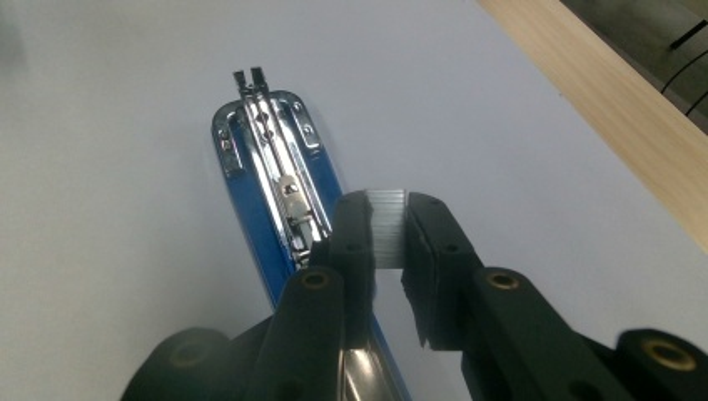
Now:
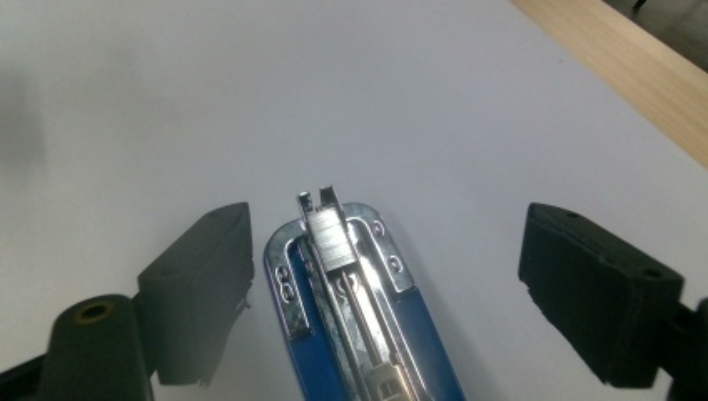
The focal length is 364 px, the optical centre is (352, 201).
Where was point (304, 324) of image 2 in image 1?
[238, 166]
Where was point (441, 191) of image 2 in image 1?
[354, 91]
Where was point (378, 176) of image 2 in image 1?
[306, 79]
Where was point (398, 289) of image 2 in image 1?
[308, 145]
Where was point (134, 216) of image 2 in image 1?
[107, 102]
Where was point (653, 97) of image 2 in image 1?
[537, 36]
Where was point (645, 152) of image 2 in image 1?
[513, 70]
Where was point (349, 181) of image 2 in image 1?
[283, 82]
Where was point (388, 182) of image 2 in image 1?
[313, 84]
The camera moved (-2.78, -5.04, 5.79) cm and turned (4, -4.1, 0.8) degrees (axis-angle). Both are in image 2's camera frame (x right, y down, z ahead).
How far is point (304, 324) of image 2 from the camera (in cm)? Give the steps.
Match in image 1: (238, 166)
Lens distortion: small
Corrected for the turn = (238, 166) rotated by (-4, 4.1, -0.8) degrees = (266, 193)
Disparity in y = 193 − 324 = -131 px
Pixels from centre = 193 − 201 = -8 px
Depth = (focal length × move down − pixels from centre × move ahead) ÷ disparity = (364 × (-5.04) − (-8) × 5.79) ÷ (-131) = (-1834.56 − (-46.32)) ÷ (-131) = -1788.24 ÷ (-131) = 13.7 cm
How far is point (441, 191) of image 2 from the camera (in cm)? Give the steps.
Match in image 1: (354, 91)
Lens distortion: small
Corrected for the turn = (354, 91) rotated by (-4, 4.1, -0.8) degrees = (378, 118)
Disparity in y = 118 − 191 = -73 px
Pixels from centre = 118 − 201 = -83 px
Depth = (focal length × move down − pixels from centre × move ahead) ÷ disparity = (364 × (-5.04) − (-83) × 5.79) ÷ (-73) = (-1834.56 − (-480.57)) ÷ (-73) = -1353.99 ÷ (-73) = 18.5 cm
